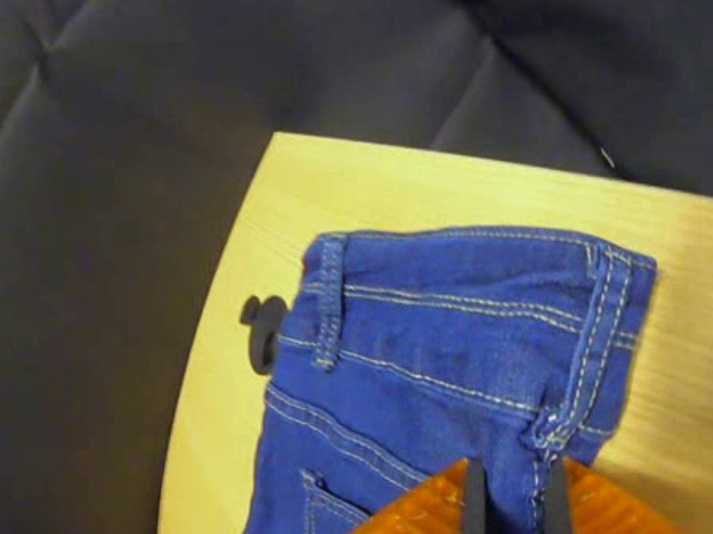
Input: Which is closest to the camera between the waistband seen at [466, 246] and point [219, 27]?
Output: the waistband seen at [466, 246]
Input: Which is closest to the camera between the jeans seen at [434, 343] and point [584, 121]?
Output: the jeans seen at [434, 343]
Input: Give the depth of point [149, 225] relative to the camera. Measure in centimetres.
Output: 39.3 centimetres
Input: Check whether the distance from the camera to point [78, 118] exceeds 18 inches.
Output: no
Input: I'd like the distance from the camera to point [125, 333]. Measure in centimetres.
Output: 40.5 centimetres
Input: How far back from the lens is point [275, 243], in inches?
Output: 13.7 inches
